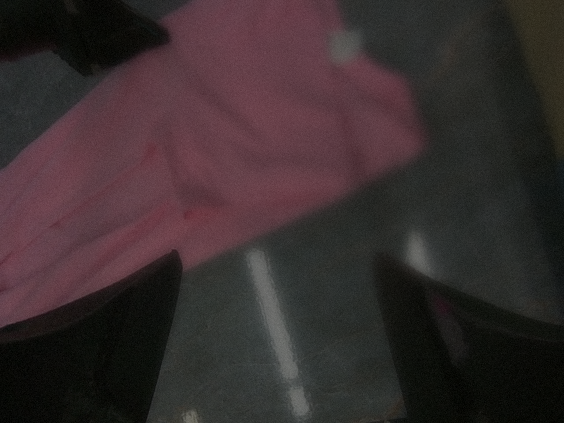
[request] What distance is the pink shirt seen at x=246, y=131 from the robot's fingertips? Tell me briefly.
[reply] That's about 21.7 centimetres.
